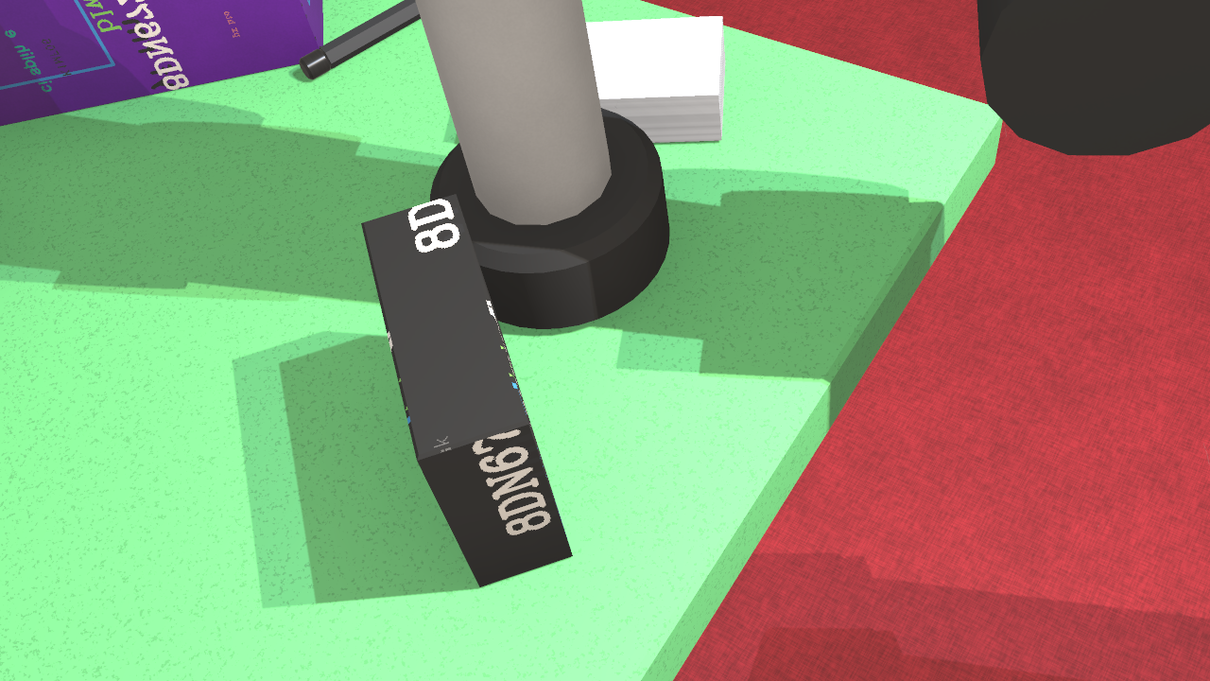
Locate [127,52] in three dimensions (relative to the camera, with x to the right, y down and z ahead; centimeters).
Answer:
(-18.5, -11.1, 45.1)

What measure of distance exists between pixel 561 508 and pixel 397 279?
8.1cm

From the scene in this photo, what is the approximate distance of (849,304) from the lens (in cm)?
36.0

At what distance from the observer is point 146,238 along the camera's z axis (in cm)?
41.9

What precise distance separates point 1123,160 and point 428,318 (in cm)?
119.7

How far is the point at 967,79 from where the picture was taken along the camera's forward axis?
1404mm

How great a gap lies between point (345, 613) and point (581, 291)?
115mm

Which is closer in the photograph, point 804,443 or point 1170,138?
point 1170,138

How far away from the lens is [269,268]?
402 millimetres

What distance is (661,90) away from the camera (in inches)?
15.56

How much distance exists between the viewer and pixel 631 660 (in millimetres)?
301

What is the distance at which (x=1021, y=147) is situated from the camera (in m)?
1.327

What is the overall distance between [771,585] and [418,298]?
2.663 ft

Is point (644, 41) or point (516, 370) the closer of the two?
point (516, 370)

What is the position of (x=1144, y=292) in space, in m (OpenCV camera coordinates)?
(0.547, -0.048, 1.185)

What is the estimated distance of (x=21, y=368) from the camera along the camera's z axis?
38.9 cm

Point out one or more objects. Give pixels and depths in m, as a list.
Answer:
- box (462, 392): 0.274 m

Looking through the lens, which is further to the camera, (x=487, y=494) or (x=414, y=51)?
(x=414, y=51)
